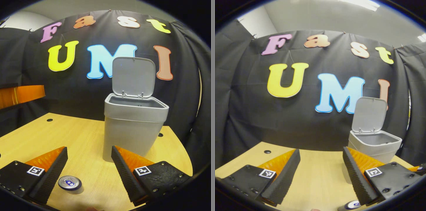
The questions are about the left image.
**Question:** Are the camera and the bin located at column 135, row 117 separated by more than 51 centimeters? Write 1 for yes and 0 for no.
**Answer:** 0

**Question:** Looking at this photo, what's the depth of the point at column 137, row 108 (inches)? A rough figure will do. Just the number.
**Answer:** 9

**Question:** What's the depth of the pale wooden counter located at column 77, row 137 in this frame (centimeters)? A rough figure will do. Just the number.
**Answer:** 47

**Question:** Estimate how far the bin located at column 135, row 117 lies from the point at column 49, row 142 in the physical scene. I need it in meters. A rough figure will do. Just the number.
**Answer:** 0.43

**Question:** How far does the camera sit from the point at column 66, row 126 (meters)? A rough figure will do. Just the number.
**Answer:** 0.58

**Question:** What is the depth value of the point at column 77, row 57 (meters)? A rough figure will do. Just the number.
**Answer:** 0.58

